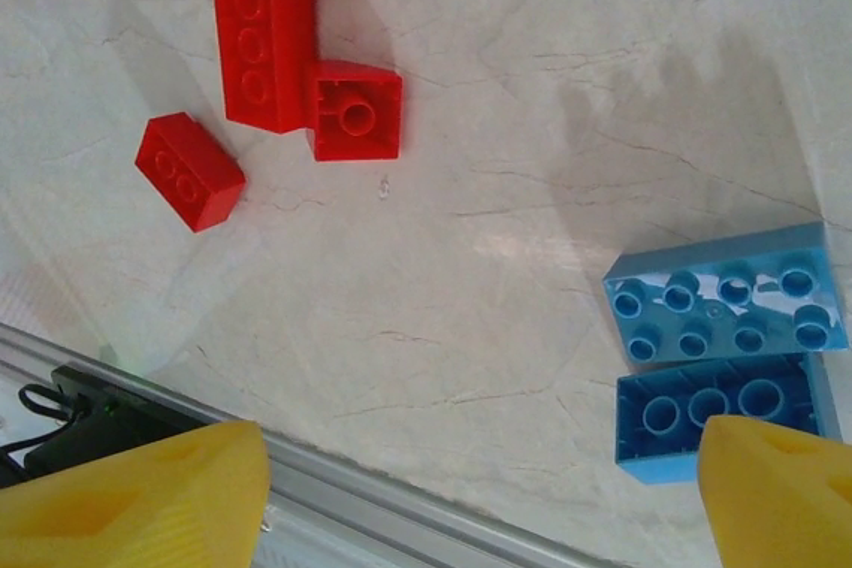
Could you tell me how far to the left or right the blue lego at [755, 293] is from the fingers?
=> Right by 7.9 cm
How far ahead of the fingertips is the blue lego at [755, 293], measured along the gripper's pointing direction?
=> 7.3 cm
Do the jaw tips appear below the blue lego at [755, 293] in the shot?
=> Yes
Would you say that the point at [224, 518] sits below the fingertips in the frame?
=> Yes
